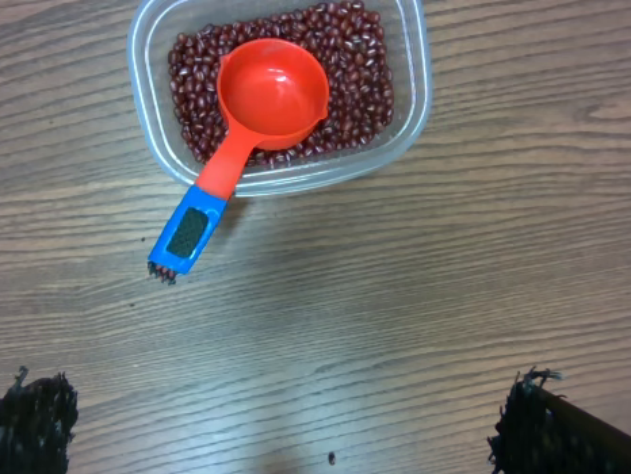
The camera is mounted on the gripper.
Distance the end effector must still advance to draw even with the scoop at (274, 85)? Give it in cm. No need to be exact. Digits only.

21

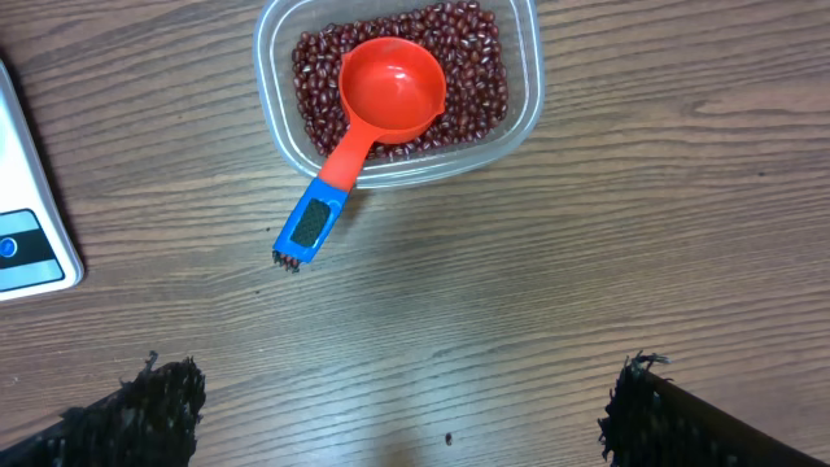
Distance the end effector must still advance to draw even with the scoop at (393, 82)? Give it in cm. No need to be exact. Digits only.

21

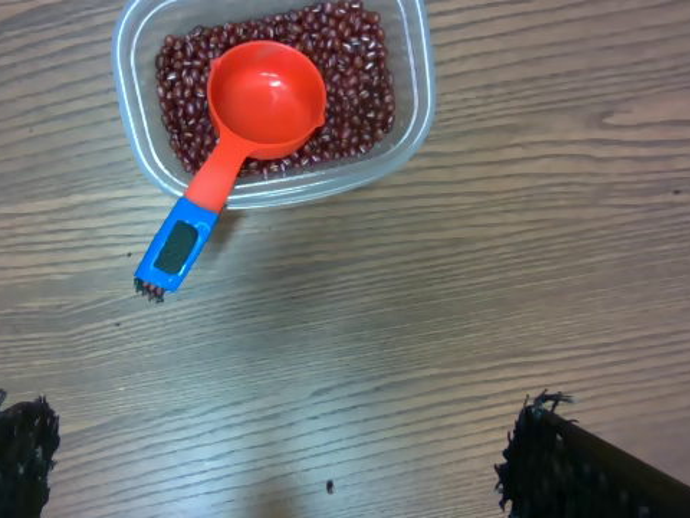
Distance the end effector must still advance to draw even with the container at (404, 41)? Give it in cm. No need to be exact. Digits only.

20

